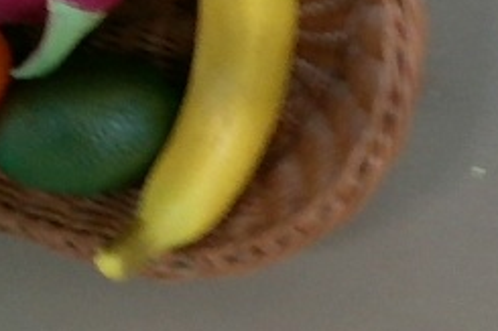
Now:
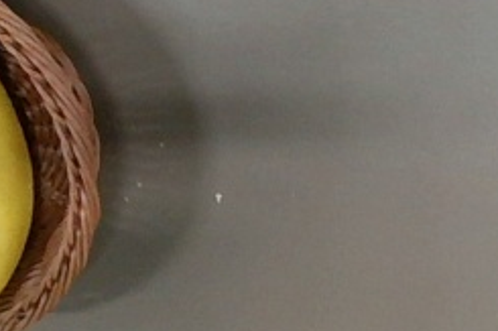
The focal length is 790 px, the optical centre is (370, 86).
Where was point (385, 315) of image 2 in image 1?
out of view
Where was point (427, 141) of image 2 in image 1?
out of view
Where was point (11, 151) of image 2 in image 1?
[282, 55]
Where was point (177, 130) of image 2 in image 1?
[460, 81]
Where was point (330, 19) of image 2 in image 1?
out of view
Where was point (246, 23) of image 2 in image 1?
out of view
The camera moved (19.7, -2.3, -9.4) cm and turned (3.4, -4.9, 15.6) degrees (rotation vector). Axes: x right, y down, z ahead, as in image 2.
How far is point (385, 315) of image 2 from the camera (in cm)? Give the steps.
In image 1: out of view, so can't triangulate
Depth ≈ 50.4 cm
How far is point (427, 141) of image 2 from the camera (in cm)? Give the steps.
In image 1: out of view, so can't triangulate
Depth ≈ 46.7 cm
